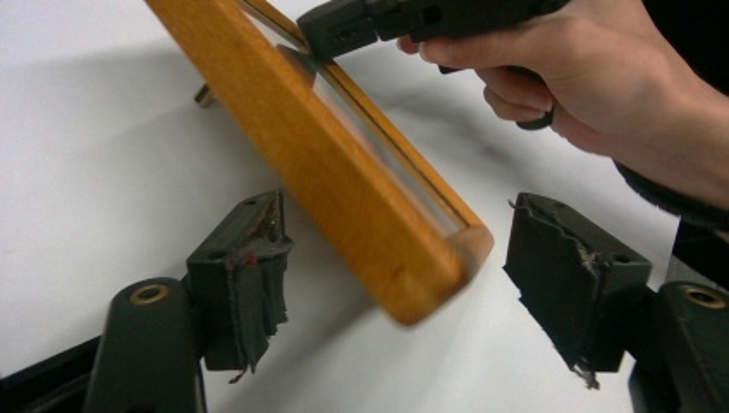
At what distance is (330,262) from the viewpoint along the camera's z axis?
0.572ft

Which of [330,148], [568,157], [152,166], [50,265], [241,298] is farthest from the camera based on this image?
[568,157]

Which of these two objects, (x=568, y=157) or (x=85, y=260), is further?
(x=568, y=157)

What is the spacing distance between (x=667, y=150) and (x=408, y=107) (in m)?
0.15

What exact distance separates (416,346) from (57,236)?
0.15m

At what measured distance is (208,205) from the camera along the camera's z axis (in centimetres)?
16.8

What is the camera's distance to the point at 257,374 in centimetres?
13.8

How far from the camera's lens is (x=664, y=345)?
0.200ft

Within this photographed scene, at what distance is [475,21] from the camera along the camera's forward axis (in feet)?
0.51

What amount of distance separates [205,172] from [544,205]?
14.8 cm

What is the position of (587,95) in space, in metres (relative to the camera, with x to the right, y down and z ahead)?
(0.101, -0.051, 0.168)

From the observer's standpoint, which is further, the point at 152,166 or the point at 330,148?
the point at 152,166

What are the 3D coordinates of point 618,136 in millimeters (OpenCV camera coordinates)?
(130, -36, 190)

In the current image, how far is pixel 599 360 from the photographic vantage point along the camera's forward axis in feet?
0.24

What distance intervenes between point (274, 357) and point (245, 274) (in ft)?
0.28

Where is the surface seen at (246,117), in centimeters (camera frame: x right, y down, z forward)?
(-3.9, -2.9, 12.2)

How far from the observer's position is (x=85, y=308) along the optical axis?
0.429 feet

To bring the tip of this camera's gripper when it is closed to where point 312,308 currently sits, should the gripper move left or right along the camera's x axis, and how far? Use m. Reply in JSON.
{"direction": "left", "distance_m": 0.032}

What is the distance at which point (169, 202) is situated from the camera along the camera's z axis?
6.40 inches

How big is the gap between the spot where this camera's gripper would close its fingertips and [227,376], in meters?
0.08

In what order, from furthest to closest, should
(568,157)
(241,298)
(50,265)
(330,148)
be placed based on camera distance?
(568,157) > (50,265) > (330,148) > (241,298)

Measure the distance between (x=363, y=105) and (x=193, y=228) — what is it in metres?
0.11

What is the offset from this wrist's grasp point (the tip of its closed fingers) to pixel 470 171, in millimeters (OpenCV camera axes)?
(60, -31, 133)

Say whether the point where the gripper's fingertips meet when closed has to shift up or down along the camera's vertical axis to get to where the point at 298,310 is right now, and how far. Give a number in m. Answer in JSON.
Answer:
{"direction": "down", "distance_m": 0.036}

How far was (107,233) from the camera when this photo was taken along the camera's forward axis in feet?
0.48

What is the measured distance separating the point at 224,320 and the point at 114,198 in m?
0.12

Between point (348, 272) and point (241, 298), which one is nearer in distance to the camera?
point (241, 298)
